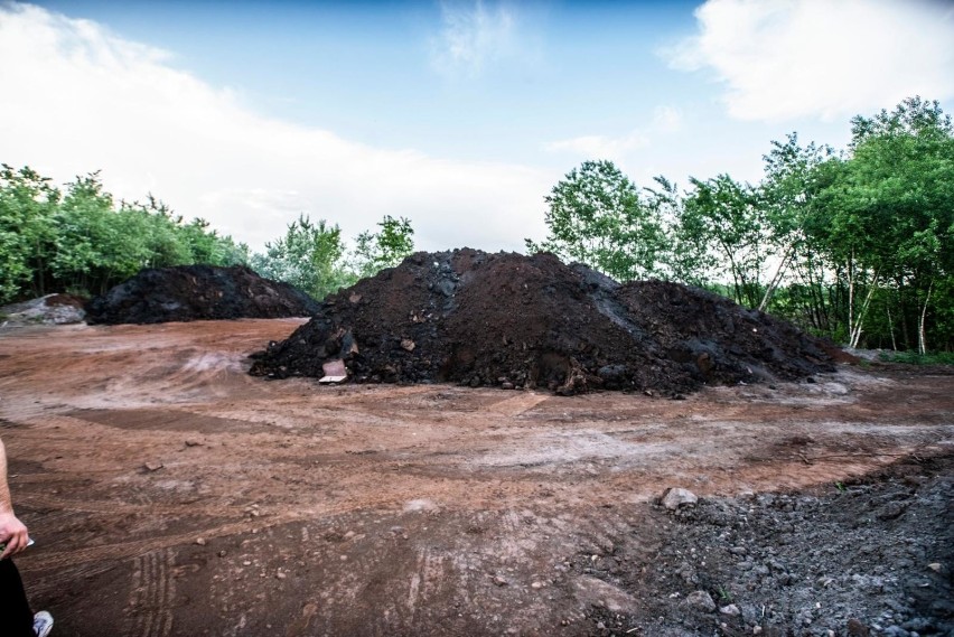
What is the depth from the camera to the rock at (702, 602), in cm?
240.0
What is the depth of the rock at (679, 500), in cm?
355.2
